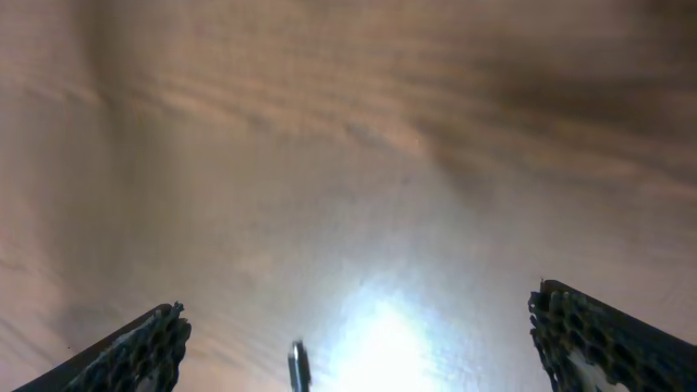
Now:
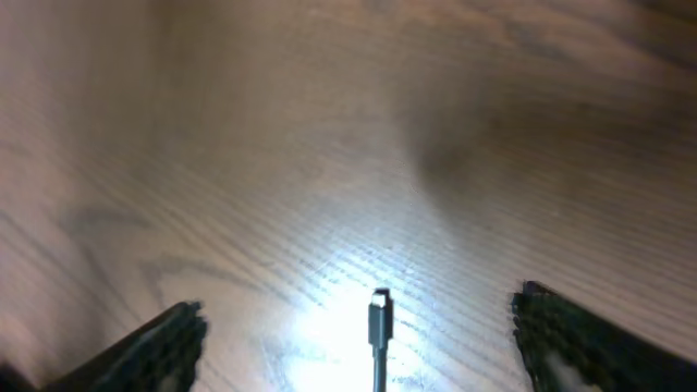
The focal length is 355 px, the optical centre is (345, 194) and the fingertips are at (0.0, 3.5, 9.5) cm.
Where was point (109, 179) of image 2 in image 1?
[87, 281]
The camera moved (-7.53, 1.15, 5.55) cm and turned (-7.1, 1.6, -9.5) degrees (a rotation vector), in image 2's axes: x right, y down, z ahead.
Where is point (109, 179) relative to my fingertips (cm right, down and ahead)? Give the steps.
Match in image 1: (87, 281)
Lens distortion: small
Corrected for the turn = (87, 281) rotated by (7.1, -1.6, 9.5) degrees = (68, 193)
Disparity in x = 68 − 109 = -41 px
Pixels from centre = 68 − 345 = -277 px
Depth = (focal length × move right − pixels from centre × move ahead) / disparity = (355 × (-7.53) − (-277) × 5.55) / (-41) = (-2673.15 − (-1537.35)) / (-41) = -1135.8 / (-41) = 27.7 cm
Right of the camera ≈ -18.7 cm
Down from the camera ≈ -1.2 cm
From the fingertips = (right, down, depth) − fingertips = (-18.7, -1.2, 27.7) − (0.0, 3.5, 9.5) = (-18.7, -4.7, 18.2) cm
If I closed now, would that point be between the fingertips? no
